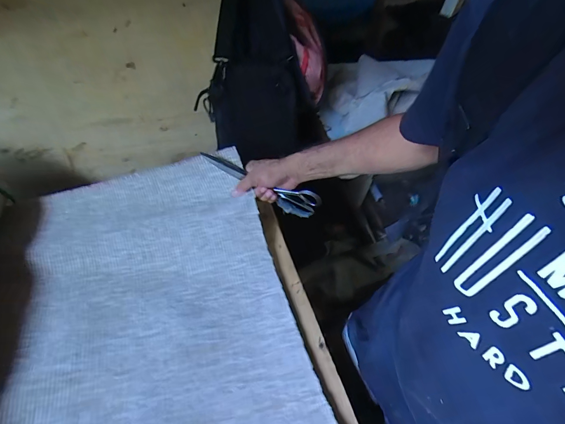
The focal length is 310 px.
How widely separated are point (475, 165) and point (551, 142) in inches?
2.27

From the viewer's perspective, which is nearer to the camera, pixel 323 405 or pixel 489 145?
pixel 489 145

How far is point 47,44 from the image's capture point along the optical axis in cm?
49.7

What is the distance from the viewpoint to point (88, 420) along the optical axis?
40.8 cm

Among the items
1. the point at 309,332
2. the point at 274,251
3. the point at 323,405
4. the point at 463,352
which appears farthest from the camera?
the point at 274,251

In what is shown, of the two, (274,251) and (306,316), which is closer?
(306,316)

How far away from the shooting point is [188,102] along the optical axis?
0.675 metres

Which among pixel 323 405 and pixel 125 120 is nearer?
pixel 323 405

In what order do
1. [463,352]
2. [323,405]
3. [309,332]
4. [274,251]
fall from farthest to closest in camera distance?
[274,251] > [309,332] > [323,405] > [463,352]

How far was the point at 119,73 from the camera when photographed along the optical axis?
22.89 inches

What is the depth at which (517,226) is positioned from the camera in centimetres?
19.6

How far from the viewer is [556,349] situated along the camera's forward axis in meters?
0.197

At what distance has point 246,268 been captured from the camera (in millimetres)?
561

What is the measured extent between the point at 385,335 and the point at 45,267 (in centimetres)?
56.7

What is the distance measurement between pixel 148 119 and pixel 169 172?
0.566ft

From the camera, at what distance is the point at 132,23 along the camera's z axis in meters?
0.545

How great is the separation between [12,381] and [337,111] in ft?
3.112

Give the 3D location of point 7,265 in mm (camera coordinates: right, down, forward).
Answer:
(-456, 88, 505)

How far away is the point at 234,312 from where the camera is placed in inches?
20.50

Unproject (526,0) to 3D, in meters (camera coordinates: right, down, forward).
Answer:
(0.142, -0.123, 0.180)

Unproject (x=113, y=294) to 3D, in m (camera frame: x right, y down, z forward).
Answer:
(-0.289, 0.141, 0.520)

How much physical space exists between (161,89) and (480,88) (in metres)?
0.587

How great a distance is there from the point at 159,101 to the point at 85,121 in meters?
0.156
